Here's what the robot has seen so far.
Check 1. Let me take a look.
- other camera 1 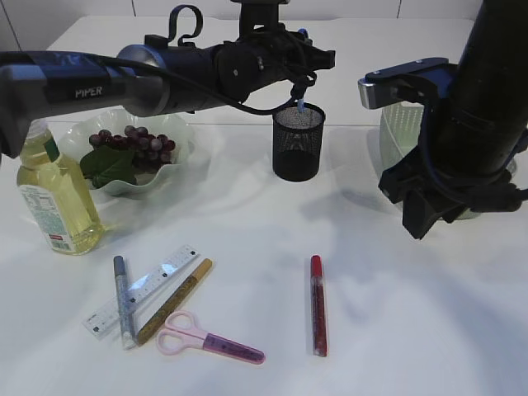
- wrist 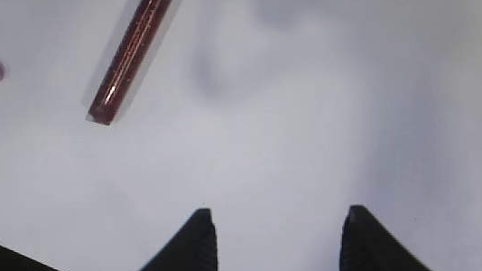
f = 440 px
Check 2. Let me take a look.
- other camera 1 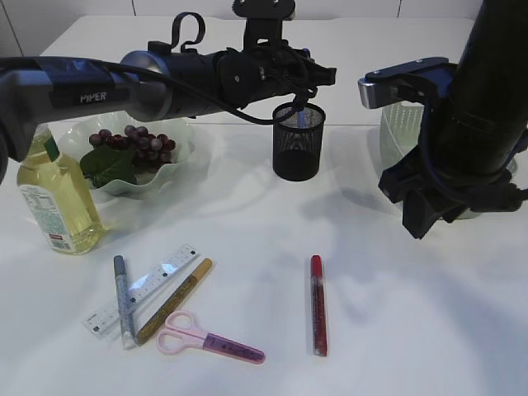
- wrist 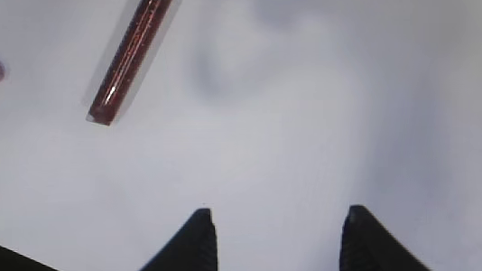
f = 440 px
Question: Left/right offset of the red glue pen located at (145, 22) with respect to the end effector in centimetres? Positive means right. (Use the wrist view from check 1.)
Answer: -6.9

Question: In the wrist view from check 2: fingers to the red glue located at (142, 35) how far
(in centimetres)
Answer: 16.7

